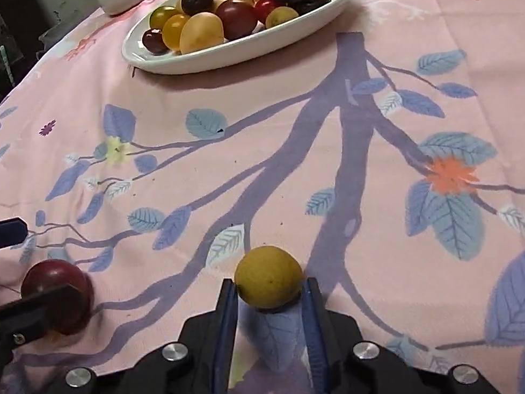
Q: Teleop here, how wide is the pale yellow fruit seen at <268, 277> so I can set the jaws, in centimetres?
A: around 2.4 cm
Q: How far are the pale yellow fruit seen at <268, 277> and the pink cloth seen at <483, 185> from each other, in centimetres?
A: around 11.0 cm
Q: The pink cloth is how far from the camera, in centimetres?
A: around 13.5 cm
